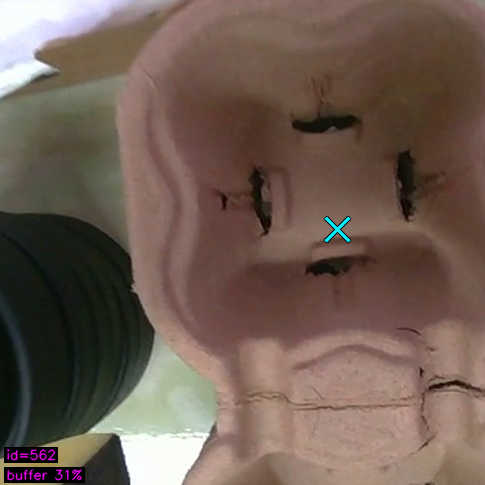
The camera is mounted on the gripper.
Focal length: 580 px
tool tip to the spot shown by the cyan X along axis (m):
0.100
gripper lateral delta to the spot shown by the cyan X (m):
0.004 right
